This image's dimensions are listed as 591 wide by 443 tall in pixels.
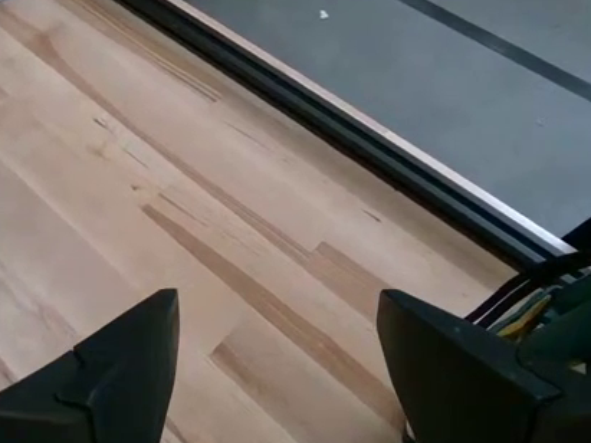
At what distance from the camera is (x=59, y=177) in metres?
0.341

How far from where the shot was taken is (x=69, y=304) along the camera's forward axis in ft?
0.978

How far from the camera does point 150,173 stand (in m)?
0.351

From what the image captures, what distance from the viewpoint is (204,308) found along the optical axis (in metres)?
0.306

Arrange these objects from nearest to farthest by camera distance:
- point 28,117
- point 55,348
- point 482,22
point 55,348 < point 28,117 < point 482,22

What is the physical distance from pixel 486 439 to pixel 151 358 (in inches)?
2.14

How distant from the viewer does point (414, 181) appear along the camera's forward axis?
1.161 feet

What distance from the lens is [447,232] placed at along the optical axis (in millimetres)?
349

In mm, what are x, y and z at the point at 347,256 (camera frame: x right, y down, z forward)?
(35, 25, 333)

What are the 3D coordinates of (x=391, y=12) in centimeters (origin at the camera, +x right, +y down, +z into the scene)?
(34.5, -76.3, 174.2)

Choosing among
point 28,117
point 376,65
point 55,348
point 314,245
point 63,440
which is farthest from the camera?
point 376,65

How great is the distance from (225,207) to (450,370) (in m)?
0.276

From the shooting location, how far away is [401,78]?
1.590m

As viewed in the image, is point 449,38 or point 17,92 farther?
point 449,38

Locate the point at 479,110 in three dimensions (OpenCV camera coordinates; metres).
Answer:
(0.579, -0.354, 1.550)

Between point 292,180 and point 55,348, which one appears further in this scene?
point 292,180

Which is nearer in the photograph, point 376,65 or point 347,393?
point 347,393

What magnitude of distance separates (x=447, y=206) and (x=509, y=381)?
0.960 feet

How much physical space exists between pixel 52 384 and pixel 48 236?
0.981 feet

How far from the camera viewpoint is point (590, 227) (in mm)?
359

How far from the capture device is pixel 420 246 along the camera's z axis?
342 millimetres

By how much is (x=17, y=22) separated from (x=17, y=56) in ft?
0.152

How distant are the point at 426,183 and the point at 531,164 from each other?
1268 mm
